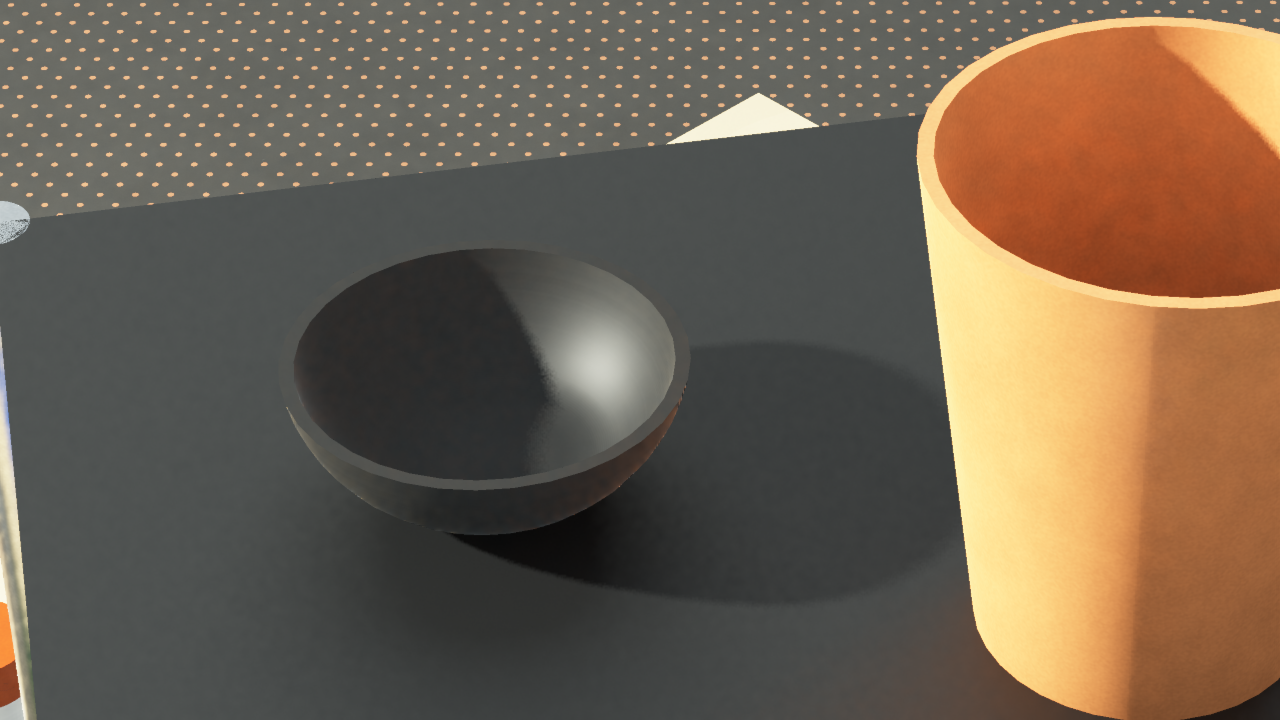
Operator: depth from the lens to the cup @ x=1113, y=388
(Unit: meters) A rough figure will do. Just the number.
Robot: 0.69
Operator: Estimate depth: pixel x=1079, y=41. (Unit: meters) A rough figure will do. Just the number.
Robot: 0.74
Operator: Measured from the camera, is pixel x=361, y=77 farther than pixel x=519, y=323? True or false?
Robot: True
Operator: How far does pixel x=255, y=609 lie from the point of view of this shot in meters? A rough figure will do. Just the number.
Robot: 0.78
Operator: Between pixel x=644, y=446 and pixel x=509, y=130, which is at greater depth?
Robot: pixel x=509, y=130
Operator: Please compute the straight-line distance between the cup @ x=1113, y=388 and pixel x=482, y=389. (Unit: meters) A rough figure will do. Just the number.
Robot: 0.18
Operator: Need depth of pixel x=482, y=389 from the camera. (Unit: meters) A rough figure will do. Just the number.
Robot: 0.82
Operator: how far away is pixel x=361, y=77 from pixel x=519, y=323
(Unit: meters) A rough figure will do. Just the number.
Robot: 1.97
